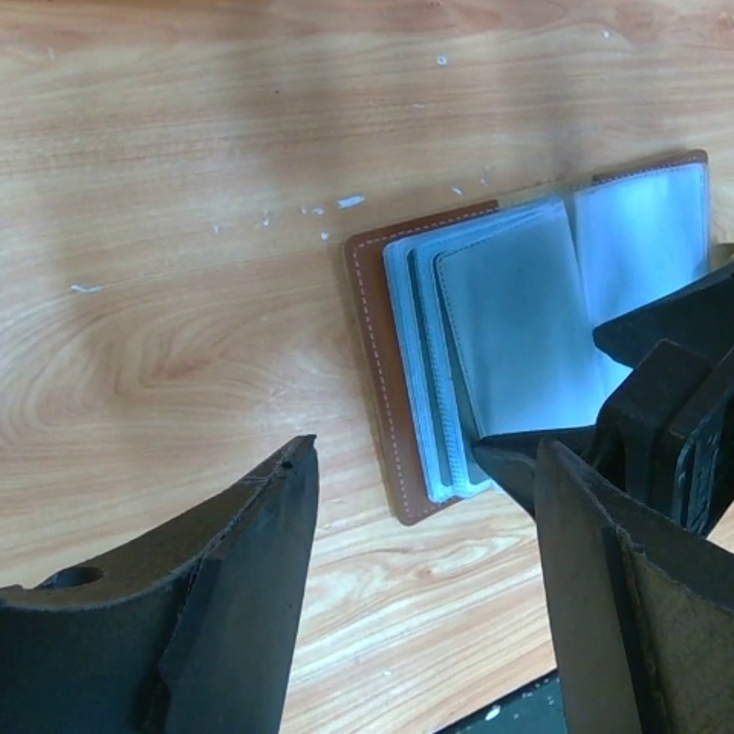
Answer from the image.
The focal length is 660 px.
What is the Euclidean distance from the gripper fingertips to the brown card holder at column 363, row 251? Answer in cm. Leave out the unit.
7.8
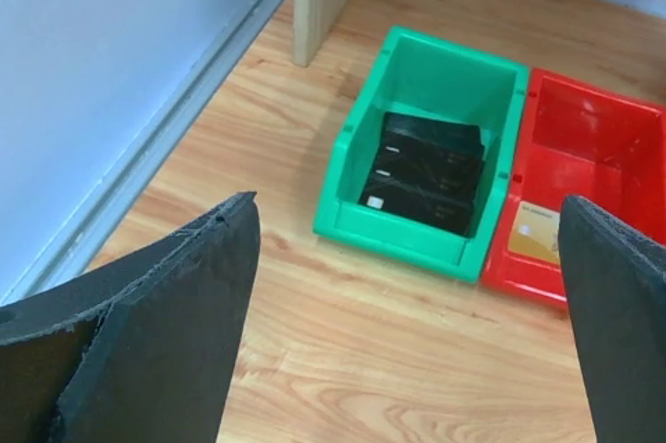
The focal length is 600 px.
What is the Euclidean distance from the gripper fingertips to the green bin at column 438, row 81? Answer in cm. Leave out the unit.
37.7
